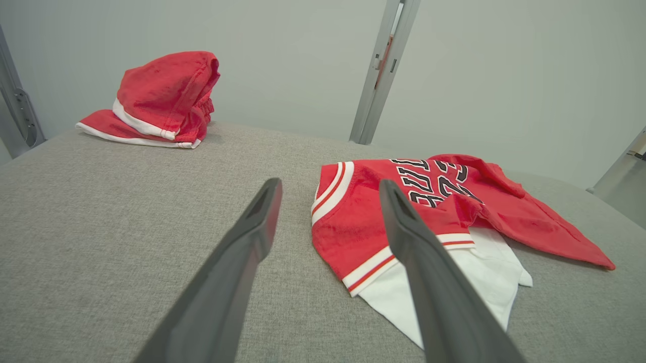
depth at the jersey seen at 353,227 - 9.2 inches
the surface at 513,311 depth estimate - 8.7 inches
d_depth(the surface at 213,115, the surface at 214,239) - 19.9 inches
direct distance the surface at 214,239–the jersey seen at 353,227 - 5.0 inches
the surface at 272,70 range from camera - 26.3 inches
